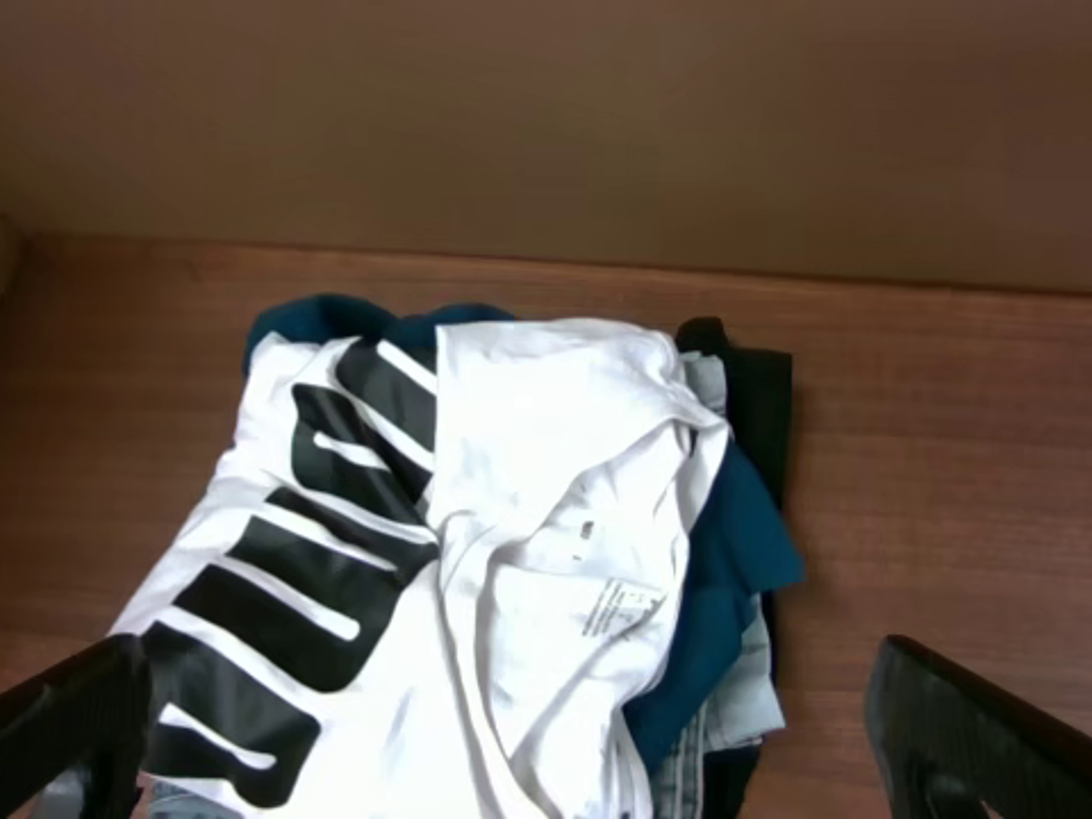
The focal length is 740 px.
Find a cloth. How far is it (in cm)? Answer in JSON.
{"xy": [401, 613], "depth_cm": 26.8}
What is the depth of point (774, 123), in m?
0.34
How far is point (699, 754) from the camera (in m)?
0.32
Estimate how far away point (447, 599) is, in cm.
27.5
